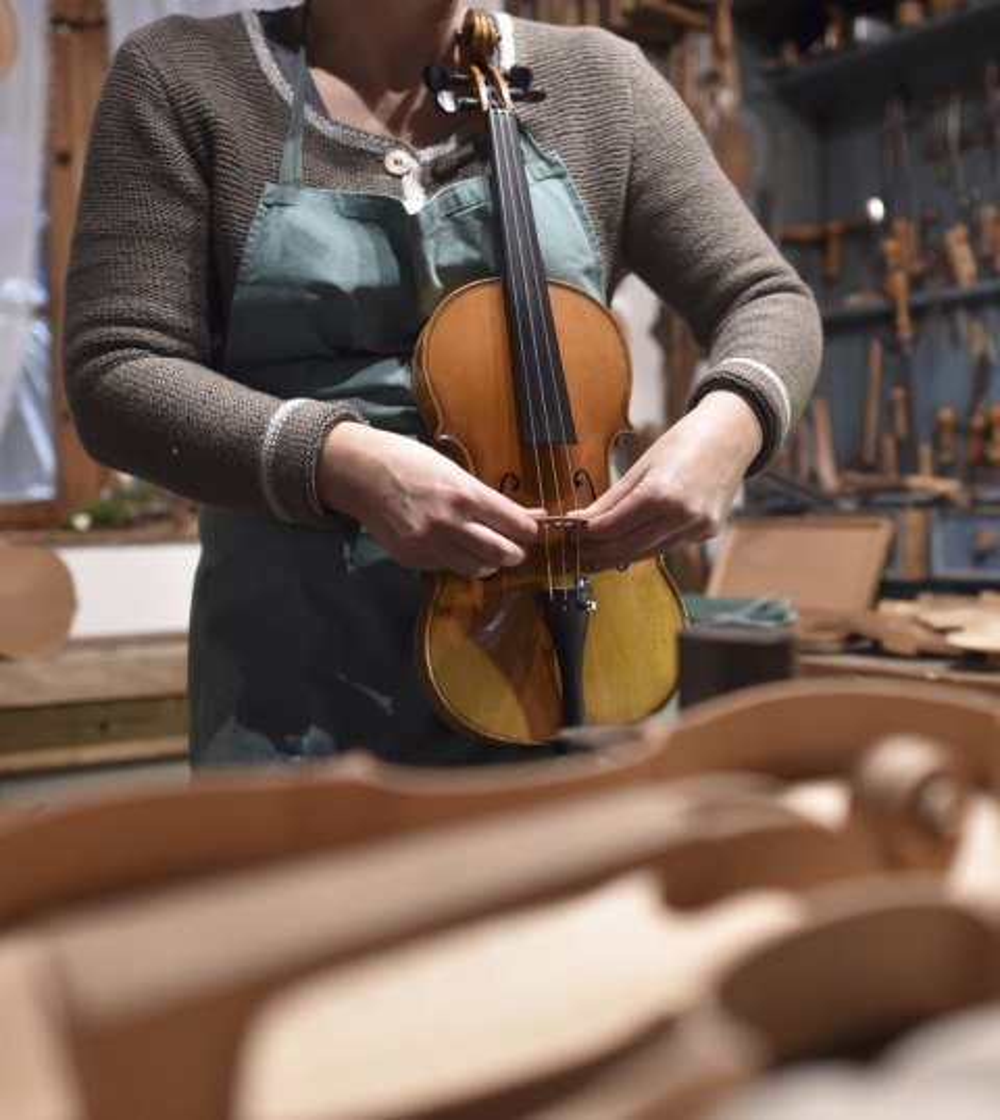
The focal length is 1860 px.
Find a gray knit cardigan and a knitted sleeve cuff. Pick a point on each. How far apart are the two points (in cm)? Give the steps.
Gray knit cardigan: at (215, 182), depth ≈ 151.2 cm
Knitted sleeve cuff: at (301, 456), depth ≈ 138.6 cm
Difference in the image plane ≈ 24.5 cm
Depth difference = 151.2 − 138.6 = 12.6 cm
Distance = √(difference in the image plane² + depth difference²) = √(24.5² + 12.6²) = 27.6 cm
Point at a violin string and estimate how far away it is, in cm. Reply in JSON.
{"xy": [546, 325], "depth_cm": 155.3}
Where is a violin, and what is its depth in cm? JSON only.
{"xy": [538, 452], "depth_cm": 155.1}
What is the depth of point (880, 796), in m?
0.888
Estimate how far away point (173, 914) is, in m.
0.768
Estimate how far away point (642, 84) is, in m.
1.640
